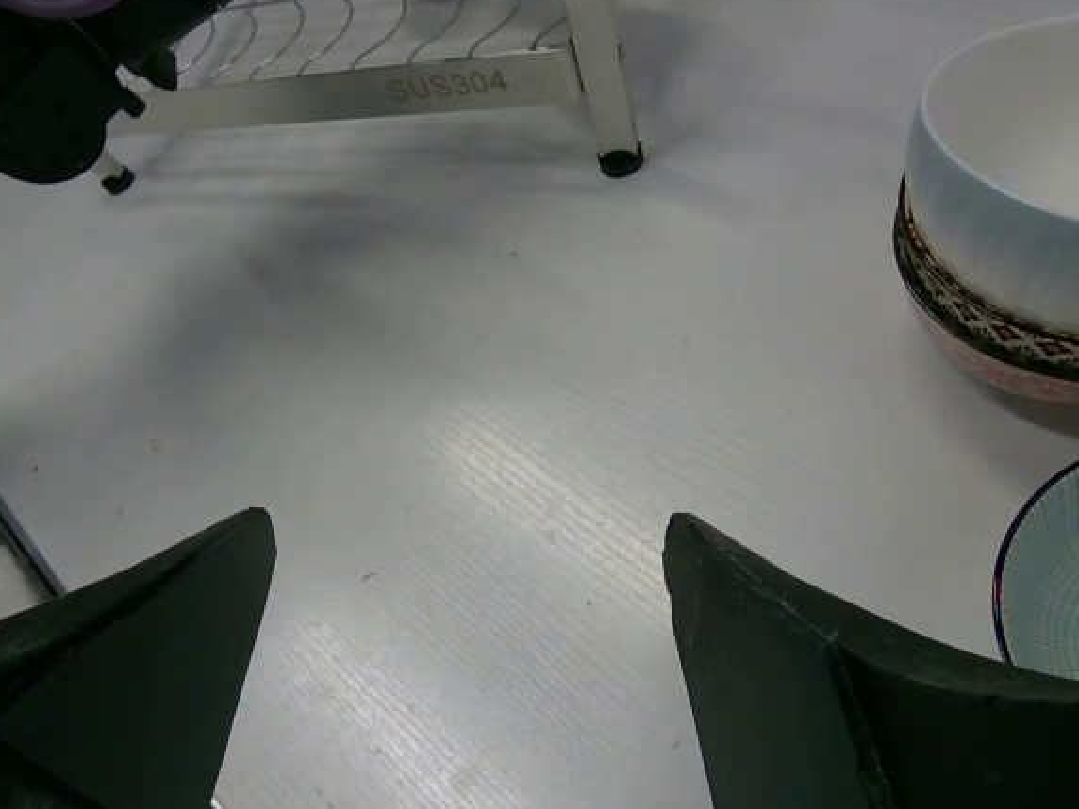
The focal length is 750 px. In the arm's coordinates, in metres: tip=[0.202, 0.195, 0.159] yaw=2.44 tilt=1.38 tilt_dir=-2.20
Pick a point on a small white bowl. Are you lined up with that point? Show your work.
Small white bowl: pixel (1034, 594)
Where the gripper would land if lowered vertically: (620, 673)
Gap right in the picture ≈ 0.128 m
Gap up in the picture ≈ 0.007 m
Picture right, in the arm's axes = (cos(yaw), sin(yaw)) = (cos(2.44), sin(2.44)) = (-0.764, 0.645)
Picture up, in the arm's axes = (-sin(yaw), cos(yaw)) = (-0.645, -0.764)
Move = gap right * picture right + gap up * picture up = 0.128 * (-0.764, 0.645) + 0.007 * (-0.645, -0.764) = (-0.102, 0.077) m
Goal = tip + move = (0.202, 0.195) + (-0.102, 0.077) = (0.100, 0.272) m
Distance to move = sqrt((-0.102)^2 + 0.077^2) = 0.128 m
Lined up (within 0.02 m)? 0.128 >= 0.02, so no
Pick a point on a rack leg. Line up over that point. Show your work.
Rack leg: pixel (598, 42)
Where the gripper would land if lowered vertically: (620, 673)
Gap right in the picture ≈ 0.026 m, ignoring height (the point only appears left of the landing spot because of the viewpoint)
Gap up in the picture ≈ 0.263 m
Picture right, in the arm's axes = (cos(yaw), sin(yaw)) = (cos(2.44), sin(2.44)) = (-0.764, 0.645)
Picture up, in the arm's axes = (-sin(yaw), cos(yaw)) = (-0.645, -0.764)
Move = gap right * picture right + gap up * picture up = 0.026 * (-0.764, 0.645) + 0.263 * (-0.645, -0.764) = (-0.189, -0.184) m
Goal = tip + move = (0.202, 0.195) + (-0.189, -0.184) = (0.013, 0.011) m
Distance to move = sqrt((-0.189)^2 + (-0.184)^2) = 0.264 m
Lined up to begin with (within 0.02 m)? 0.264 >= 0.02, so no
